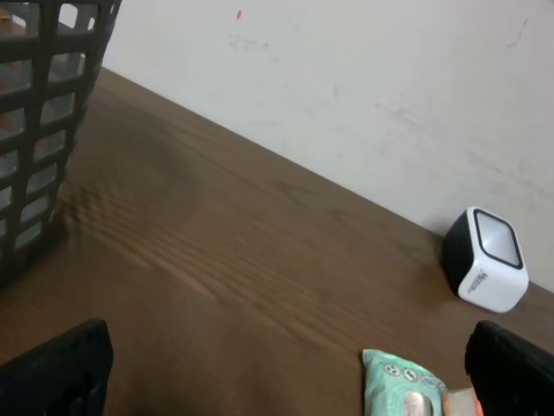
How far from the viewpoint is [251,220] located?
0.434 metres

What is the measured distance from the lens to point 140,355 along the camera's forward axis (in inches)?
9.94

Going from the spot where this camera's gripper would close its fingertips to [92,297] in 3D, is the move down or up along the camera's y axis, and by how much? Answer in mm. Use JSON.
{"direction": "down", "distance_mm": 31}

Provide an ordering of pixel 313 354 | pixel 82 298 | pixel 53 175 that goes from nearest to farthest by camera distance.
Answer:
pixel 53 175 < pixel 82 298 < pixel 313 354

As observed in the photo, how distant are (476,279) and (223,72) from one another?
0.461 m

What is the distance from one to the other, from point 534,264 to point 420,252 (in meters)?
0.233

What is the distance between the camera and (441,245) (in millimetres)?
577

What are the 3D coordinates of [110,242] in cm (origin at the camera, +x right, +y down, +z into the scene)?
(-14.1, 2.9, 32.1)

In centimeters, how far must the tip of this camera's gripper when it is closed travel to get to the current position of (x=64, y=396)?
5.1

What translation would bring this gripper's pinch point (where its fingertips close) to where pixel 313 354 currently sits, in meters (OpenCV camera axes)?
(0.029, 0.090, 0.220)

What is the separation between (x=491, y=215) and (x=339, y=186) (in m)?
0.226

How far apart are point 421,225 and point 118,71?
55.9 cm

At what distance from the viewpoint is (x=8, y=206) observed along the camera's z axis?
19.3 cm

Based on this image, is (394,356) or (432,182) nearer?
(394,356)

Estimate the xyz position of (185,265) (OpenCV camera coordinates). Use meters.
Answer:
(-0.081, 0.051, 0.336)

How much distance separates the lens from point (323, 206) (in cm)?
53.3

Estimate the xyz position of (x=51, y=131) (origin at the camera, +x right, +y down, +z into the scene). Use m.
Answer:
(-0.114, -0.039, 0.191)

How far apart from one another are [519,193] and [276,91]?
408 millimetres

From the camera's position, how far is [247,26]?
540 mm

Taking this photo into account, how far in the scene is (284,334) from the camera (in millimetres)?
319

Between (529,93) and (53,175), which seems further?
(529,93)

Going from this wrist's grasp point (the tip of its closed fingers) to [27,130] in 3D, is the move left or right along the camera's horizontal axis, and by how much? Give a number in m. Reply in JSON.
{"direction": "left", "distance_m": 0.115}

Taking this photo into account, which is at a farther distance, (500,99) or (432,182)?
(432,182)

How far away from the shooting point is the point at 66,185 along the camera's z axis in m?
0.354

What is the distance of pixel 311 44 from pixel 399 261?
329 mm

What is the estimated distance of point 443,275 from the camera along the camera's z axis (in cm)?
51.7

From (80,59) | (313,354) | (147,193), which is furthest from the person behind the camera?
(147,193)
